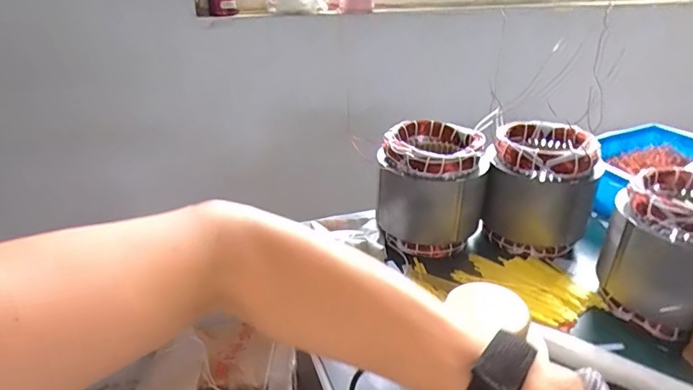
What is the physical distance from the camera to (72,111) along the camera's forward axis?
4.206ft

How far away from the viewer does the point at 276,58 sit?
4.061ft

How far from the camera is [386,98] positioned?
4.860 feet

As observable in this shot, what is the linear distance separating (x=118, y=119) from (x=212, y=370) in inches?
29.63

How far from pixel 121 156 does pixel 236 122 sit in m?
0.388

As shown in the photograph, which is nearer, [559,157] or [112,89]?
[559,157]

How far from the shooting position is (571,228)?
2.168ft

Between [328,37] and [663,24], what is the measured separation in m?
0.950

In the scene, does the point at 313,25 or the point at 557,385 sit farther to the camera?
the point at 313,25

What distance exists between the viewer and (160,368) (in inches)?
40.29

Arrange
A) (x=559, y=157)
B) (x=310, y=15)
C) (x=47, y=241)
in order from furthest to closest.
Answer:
1. (x=310, y=15)
2. (x=559, y=157)
3. (x=47, y=241)

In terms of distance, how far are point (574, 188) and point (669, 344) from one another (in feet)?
0.691

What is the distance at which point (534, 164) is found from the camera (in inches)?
24.82

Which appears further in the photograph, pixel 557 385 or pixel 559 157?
pixel 559 157

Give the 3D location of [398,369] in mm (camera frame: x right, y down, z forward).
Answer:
(28, 94, 255)

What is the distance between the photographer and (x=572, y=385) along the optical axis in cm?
23.8

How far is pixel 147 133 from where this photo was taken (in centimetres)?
144.7

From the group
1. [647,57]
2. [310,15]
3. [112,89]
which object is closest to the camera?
[310,15]

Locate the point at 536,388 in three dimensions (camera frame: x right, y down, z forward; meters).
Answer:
(0.095, 0.097, 0.237)

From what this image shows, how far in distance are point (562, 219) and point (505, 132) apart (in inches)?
5.88

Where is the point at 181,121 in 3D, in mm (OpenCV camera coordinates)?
(-486, -217, 1394)

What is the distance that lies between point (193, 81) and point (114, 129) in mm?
316

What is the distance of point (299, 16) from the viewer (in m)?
1.080
